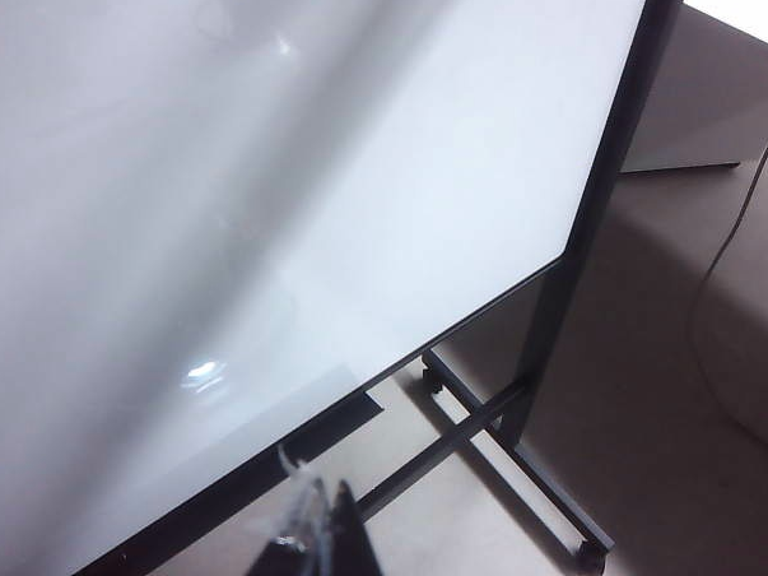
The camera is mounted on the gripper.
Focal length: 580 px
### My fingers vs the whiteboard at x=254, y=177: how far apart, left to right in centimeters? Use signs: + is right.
-7.1

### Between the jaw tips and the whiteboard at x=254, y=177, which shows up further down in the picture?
the jaw tips

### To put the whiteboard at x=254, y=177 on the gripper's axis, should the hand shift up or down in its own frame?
down

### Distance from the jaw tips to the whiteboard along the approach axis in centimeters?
26.8

